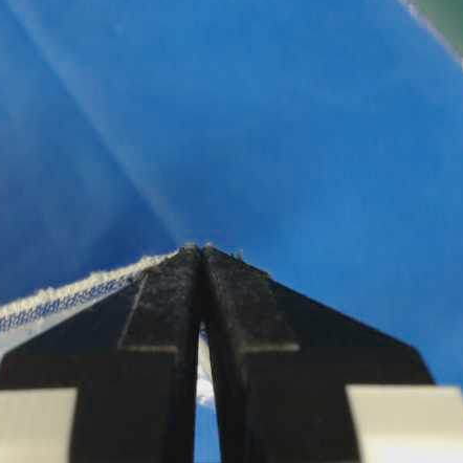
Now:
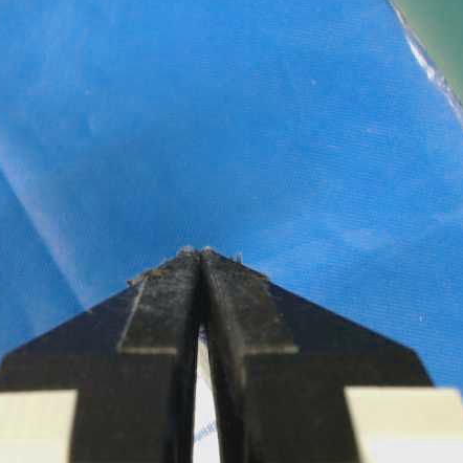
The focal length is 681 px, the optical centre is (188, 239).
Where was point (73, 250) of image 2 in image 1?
[119, 118]
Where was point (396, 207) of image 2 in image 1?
[369, 73]
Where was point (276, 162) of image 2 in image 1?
[272, 46]
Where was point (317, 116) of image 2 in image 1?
[303, 11]
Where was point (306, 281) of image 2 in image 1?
[300, 130]
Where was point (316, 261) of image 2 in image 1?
[308, 115]
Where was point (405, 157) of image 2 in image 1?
[375, 36]
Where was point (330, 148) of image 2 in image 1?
[314, 33]
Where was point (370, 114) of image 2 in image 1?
[344, 7]
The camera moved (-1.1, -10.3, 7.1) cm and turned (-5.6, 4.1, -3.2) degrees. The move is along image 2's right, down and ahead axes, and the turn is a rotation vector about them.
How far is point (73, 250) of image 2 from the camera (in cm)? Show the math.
Same point in image 1: (119, 118)
Lens distortion: small
Corrected for the turn = (119, 118) rotated by (5.6, -4.1, 3.2) degrees = (76, 41)
Shift in y = 41 - 250 = -209 px
Pixels from centre = 41 - 239 = -198 px
Depth = (focal length * move down - pixels from centre * move ahead) / shift = (681 * (-10.3) - (-198) * 7.1) / (-209) = (-7014.3 - (-1405.8)) / (-209) = -5608.5 / (-209) = 26.8 cm
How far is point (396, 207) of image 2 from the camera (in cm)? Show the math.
Same point in image 1: (369, 73)
Lens distortion: small
Corrected for the turn = (369, 73) rotated by (5.6, -4.1, 3.2) degrees = (333, 13)
Shift in y = 13 - 207 = -194 px
Pixels from centre = 13 - 239 = -226 px
Depth = (focal length * move down - pixels from centre * move ahead) / shift = (681 * (-10.3) - (-226) * 7.1) / (-194) = (-7014.3 - (-1604.6)) / (-194) = -5409.7 / (-194) = 27.9 cm
